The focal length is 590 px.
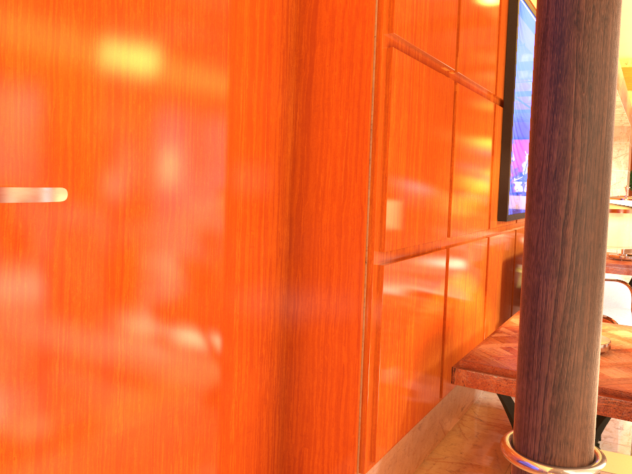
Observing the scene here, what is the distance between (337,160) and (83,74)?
993mm

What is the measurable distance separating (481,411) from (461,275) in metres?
0.99

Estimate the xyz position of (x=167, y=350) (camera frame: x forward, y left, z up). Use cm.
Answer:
(175, 44, -34)

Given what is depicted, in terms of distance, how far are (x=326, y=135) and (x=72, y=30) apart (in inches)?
40.0

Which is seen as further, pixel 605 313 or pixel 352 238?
pixel 605 313

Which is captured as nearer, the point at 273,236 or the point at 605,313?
the point at 273,236

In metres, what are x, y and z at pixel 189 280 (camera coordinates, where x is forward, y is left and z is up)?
(1.81, 0.39, -0.14)

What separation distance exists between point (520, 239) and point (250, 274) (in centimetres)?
291

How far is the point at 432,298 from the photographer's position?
269 centimetres

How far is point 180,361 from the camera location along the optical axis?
1.81 meters

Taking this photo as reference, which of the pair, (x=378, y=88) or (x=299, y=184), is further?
(x=299, y=184)

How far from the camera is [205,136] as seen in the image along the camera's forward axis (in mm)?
1817

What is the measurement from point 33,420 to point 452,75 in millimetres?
2260

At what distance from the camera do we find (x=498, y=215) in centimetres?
369

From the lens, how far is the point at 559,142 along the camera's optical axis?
21 centimetres

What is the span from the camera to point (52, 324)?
1.41 m

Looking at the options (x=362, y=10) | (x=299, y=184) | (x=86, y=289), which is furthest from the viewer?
(x=299, y=184)

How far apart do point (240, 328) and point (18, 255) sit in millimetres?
892

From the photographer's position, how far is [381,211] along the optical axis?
2166mm

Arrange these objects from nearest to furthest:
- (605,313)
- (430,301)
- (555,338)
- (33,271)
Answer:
(555,338), (33,271), (430,301), (605,313)

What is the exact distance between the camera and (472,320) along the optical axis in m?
3.34

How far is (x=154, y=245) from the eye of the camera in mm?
1671

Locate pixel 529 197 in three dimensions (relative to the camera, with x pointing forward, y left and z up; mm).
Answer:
(227, -83, 15)
